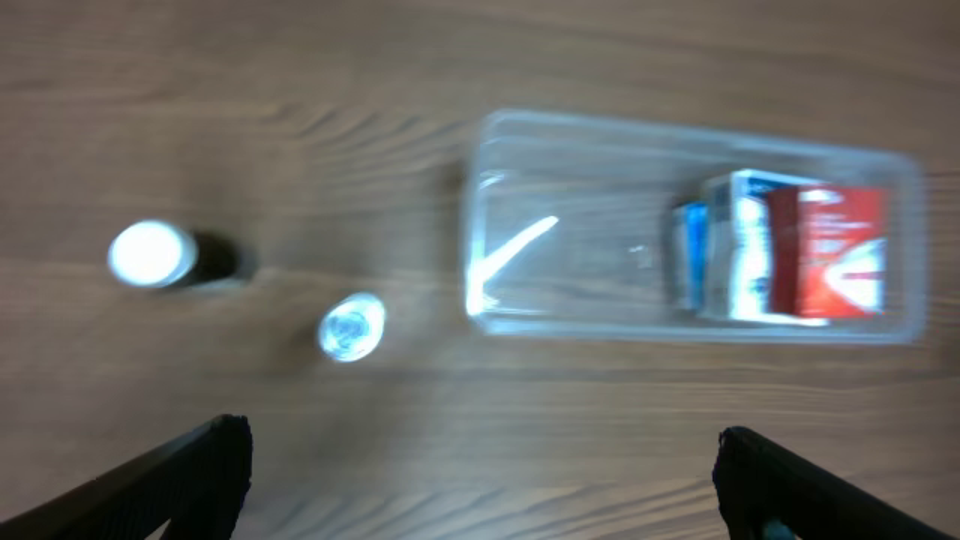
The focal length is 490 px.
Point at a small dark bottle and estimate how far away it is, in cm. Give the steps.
Pixel: (165, 255)
Edge pixels: (175, 225), (175, 287)
Size in pixels = 287 − 225 = 62 px
Actual size ≈ 3.1 cm
Distance = focal length × actual size ÷ size in pixels = 490 × 3.1 ÷ 62 = 24.5 cm
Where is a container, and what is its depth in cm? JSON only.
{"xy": [581, 180], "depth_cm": 39.6}
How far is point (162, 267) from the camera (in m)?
0.231
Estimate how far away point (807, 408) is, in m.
0.425
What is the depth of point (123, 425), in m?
0.324
